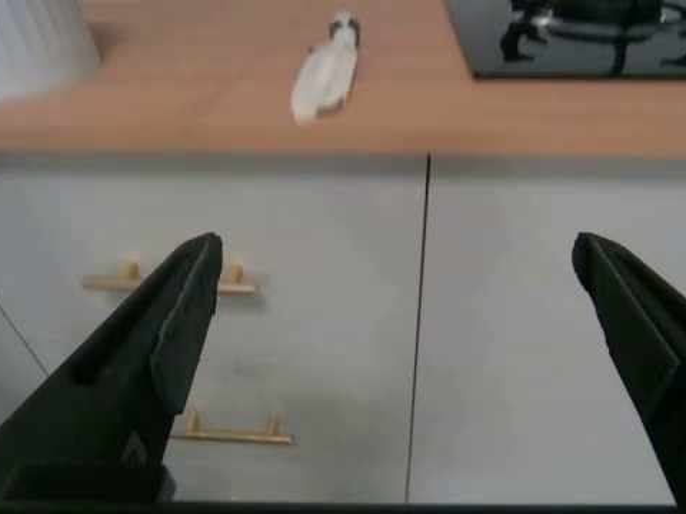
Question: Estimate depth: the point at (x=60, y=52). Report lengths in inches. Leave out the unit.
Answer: 15.2

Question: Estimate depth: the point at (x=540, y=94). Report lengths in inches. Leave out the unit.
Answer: 13.2

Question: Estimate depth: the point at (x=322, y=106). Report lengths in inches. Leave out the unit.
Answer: 12.6

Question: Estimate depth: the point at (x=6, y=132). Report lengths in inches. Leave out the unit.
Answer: 13.5

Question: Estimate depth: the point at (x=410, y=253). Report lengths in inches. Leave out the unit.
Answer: 16.3

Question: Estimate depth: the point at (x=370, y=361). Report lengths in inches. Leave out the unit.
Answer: 20.7

